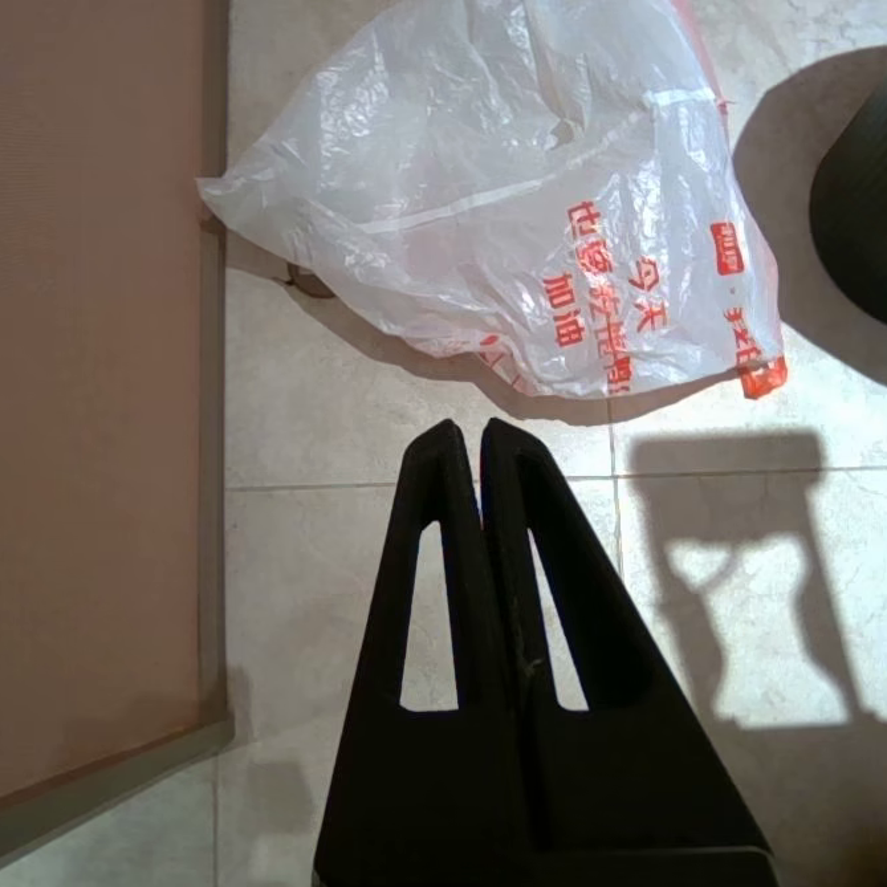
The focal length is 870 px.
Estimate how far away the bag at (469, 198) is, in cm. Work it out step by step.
True size ≈ 37.7 cm
Endpoints: (204, 198), (741, 198)
Size in the image = 741 − 204 = 537 px
Depth = focal length × true size / size in the image = 870 × 37.7 / 537 = 61.1 cm
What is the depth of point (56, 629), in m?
0.414
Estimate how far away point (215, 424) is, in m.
0.665
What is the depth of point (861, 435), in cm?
66.7
